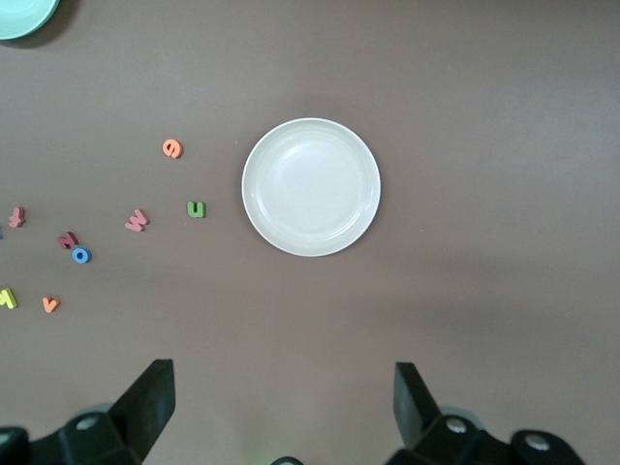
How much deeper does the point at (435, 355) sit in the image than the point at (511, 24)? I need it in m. Approximately 0.102 meters.
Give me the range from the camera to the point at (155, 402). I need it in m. Approximately 0.132 meters.
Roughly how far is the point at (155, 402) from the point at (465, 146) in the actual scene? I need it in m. Approximately 0.528 meters.
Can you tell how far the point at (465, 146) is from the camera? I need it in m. Approximately 0.541 meters.
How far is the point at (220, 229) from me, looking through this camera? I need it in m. Approximately 0.582 meters.
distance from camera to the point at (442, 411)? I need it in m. Approximately 0.626 meters.
